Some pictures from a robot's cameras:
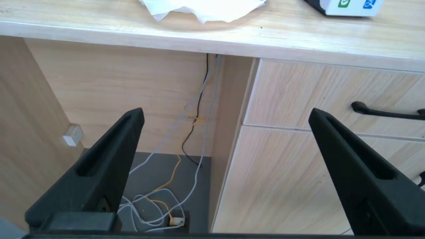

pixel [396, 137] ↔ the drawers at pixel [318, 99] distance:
215 millimetres.
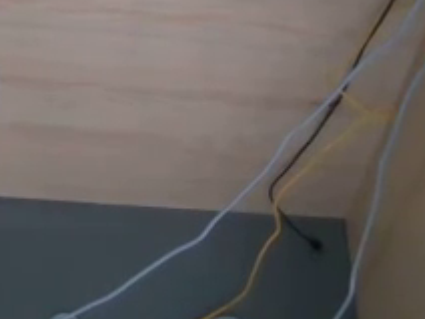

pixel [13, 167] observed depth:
1167 millimetres.
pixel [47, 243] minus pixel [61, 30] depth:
271 millimetres.
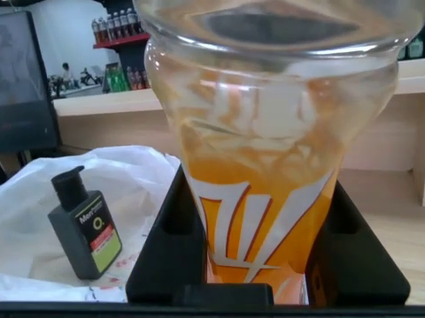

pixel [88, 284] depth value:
366 millimetres.
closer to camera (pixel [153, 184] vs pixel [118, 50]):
Pixel [153, 184].
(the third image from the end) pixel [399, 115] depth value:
351 millimetres.
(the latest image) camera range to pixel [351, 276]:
65 millimetres.
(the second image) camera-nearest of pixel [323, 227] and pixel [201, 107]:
Pixel [201, 107].
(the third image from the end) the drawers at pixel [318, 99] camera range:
354 millimetres.
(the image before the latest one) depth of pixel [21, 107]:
1040 millimetres.
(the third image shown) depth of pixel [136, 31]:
2040 millimetres.
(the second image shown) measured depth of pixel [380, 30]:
906 millimetres.
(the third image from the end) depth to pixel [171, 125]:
1084 millimetres.
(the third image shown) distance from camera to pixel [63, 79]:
4530 millimetres.
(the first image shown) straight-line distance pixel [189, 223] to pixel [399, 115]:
926 millimetres.
